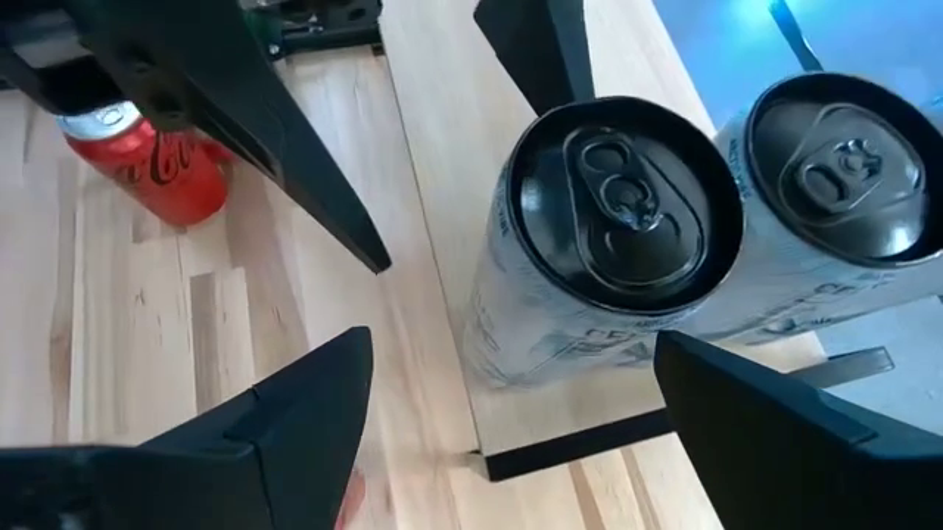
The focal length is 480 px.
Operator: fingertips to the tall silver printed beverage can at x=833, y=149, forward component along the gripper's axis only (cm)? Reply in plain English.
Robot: For the fingertips to be even with the tall silver printed beverage can at x=833, y=149, the arm must advance 2.2 centimetres.
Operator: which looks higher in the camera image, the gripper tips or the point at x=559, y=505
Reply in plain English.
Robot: The gripper tips are higher in the camera image.
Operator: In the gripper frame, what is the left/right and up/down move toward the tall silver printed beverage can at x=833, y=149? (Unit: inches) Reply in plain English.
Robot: In the gripper's own frame, pointing the fingers straight at the tall silver printed beverage can at x=833, y=149 calls for a shift of 3.0 inches right and 1.6 inches up.
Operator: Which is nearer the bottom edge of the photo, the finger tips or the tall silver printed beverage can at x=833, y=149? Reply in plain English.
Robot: The finger tips are closer to the bottom edge than the tall silver printed beverage can at x=833, y=149.
